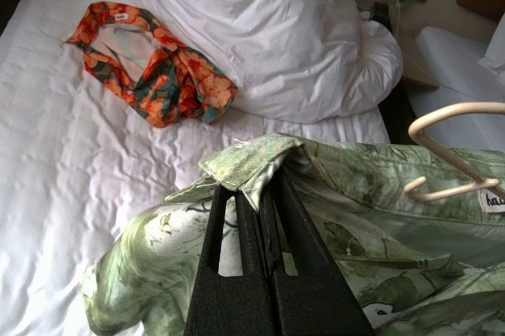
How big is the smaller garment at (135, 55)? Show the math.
Actual span ≈ 45.0 cm
Edge pixels: (85, 13), (214, 120)
Apparent span = √((214 - 85)² + (120 - 13)²) = 168 px
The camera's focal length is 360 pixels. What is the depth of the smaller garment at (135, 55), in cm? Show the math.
Distance = focal length × actual span / apparent span = 360 × 45.0 / 168 = 96.4 cm
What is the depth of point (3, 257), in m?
0.625
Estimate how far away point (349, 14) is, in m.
1.050
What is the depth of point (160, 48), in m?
0.870
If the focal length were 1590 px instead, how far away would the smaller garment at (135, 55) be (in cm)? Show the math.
Distance = focal length × actual span / apparent span = 1590 × 45.0 / 168 = 425.9 cm
